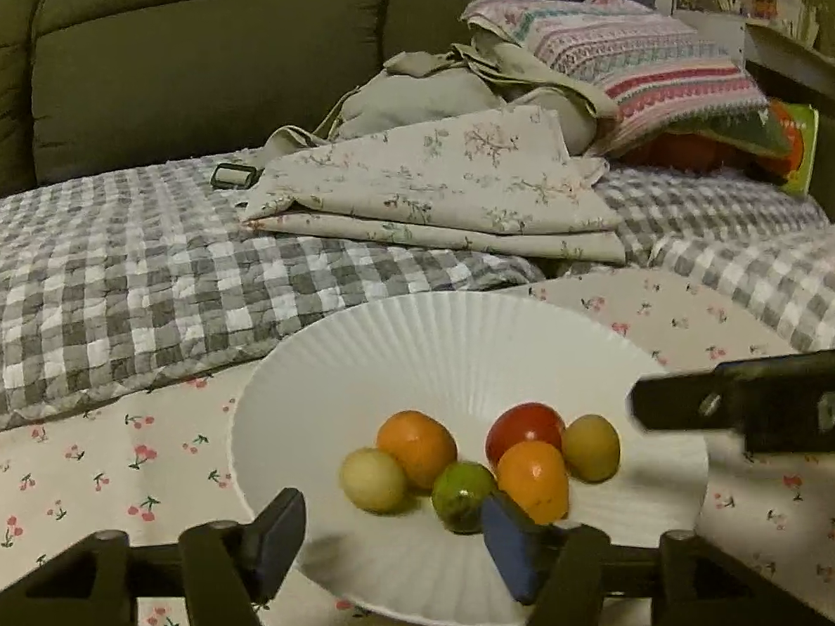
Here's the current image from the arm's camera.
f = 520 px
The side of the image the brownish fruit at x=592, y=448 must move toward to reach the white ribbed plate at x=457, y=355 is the left.
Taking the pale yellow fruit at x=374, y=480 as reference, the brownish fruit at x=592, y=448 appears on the right side in the photo.
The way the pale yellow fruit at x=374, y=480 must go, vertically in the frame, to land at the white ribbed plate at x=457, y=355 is up.
